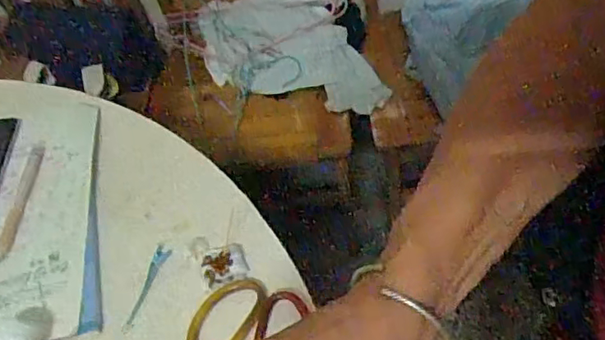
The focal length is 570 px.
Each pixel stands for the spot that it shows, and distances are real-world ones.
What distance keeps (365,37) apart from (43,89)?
0.57m

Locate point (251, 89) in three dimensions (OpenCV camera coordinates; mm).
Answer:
(-92, -148, 1040)

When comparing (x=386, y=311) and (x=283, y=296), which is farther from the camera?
(x=283, y=296)

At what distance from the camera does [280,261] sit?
1.742 feet

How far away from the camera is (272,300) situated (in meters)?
0.51

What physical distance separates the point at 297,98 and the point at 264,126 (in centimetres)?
8.3

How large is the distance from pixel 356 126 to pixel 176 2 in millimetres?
435

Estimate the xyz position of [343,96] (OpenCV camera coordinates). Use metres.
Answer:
(0.073, -0.131, 1.015)

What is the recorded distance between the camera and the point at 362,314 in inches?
10.63

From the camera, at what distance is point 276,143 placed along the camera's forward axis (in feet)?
3.35

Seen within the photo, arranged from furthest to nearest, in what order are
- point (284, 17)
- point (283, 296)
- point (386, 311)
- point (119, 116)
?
1. point (284, 17)
2. point (119, 116)
3. point (283, 296)
4. point (386, 311)

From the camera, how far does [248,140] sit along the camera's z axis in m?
1.05

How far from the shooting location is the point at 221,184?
594 millimetres

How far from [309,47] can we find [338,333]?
81.8 cm

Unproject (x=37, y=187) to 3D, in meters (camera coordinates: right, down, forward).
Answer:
(-0.278, 0.019, 0.598)

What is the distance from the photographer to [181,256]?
54.2 centimetres

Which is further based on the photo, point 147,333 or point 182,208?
point 182,208

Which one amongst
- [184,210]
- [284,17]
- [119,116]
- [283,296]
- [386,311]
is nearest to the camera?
[386,311]

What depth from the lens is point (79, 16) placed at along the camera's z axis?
1081mm

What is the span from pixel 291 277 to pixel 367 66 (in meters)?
0.59

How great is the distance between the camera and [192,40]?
107.4cm

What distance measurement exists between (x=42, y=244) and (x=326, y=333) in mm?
395
